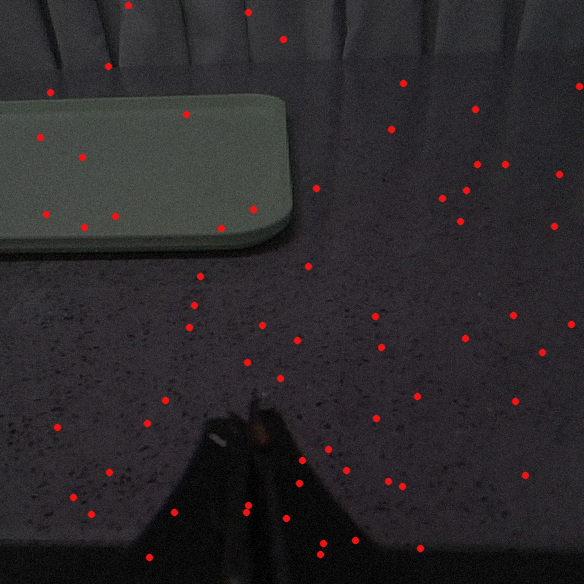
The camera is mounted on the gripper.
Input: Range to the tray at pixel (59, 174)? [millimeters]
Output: 419 mm.
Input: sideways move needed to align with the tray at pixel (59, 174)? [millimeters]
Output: 121 mm left.
